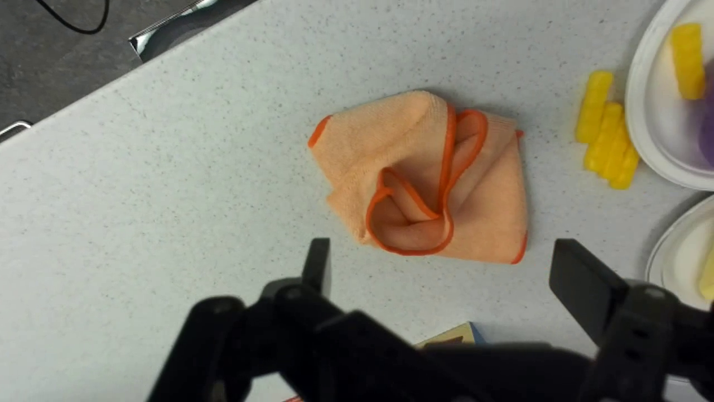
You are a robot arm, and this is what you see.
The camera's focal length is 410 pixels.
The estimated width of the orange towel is 16 centimetres.
